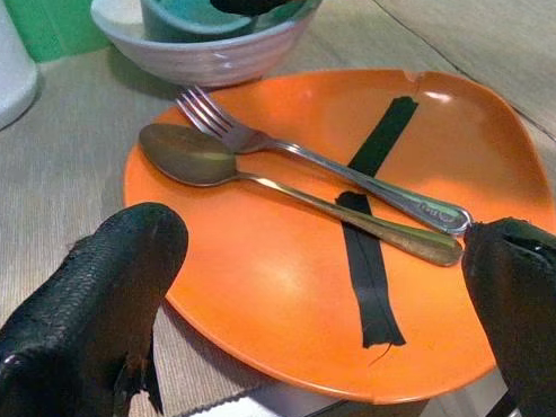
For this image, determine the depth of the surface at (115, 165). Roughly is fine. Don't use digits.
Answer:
Twenty-nine centimetres
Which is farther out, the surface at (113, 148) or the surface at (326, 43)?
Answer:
The surface at (326, 43)
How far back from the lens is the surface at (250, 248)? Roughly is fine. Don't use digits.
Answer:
Twenty-four centimetres
